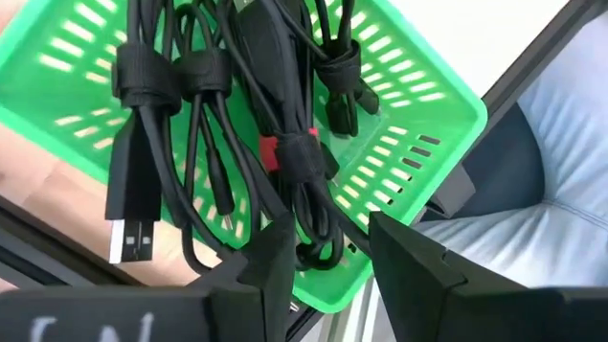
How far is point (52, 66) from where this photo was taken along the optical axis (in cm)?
10.7

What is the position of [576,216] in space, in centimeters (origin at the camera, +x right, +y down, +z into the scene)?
(43.7, 7.4, 48.8)

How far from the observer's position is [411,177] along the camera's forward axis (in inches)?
5.69

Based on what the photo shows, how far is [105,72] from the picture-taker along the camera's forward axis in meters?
0.126

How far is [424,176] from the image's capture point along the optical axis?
139 millimetres

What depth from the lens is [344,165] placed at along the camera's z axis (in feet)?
0.593

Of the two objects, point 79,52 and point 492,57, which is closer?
point 79,52

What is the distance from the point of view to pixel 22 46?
0.313 feet

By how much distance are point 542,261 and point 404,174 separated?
0.462 m

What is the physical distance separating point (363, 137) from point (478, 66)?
92 millimetres

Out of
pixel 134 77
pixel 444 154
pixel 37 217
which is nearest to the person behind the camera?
pixel 134 77

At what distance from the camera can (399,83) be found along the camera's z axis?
0.507 feet

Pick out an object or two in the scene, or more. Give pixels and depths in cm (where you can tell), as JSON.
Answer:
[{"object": "strapped cable coil", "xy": [304, 161]}, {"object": "green slotted basket", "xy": [418, 104], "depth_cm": 15.8}]

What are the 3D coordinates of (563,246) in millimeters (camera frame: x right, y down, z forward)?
(397, 116, 466)

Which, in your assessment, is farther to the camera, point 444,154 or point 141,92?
point 444,154

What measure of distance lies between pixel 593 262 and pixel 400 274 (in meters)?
0.559

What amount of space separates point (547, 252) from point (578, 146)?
18.3 cm

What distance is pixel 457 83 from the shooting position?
133mm
